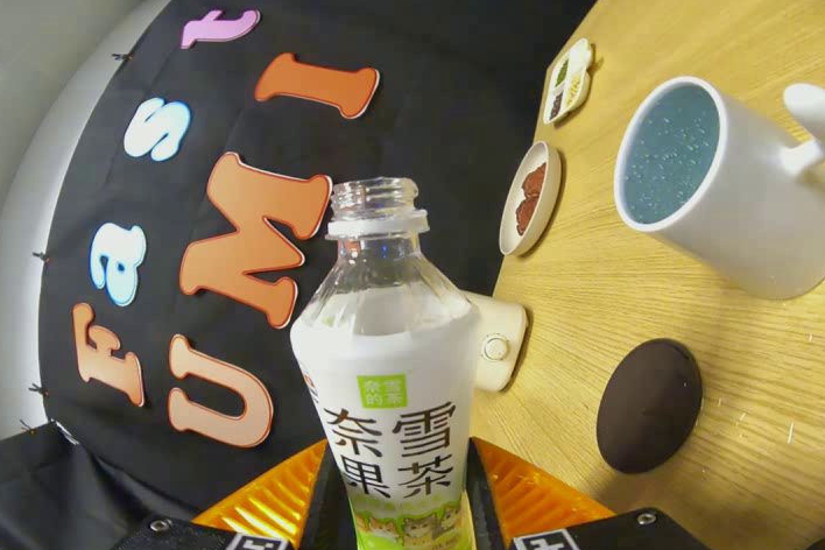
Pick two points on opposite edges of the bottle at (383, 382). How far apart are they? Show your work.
Real span ~ 4.9 cm
Endpoints: (307, 382), (473, 382)
Span in pixels = 473 - 307 = 166 px
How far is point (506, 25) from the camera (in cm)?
73.5
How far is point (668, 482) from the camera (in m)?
0.167
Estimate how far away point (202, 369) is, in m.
0.779
